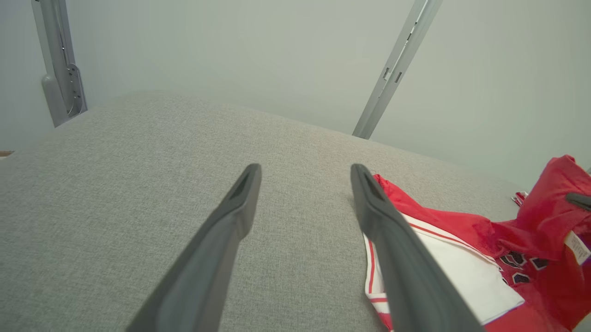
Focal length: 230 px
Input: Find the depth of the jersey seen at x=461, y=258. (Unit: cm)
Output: approx. 26.8 centimetres
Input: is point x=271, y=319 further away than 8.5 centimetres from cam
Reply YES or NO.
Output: YES
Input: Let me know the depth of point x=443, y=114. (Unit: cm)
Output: approx. 80.7 centimetres
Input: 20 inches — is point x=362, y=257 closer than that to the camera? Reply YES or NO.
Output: YES
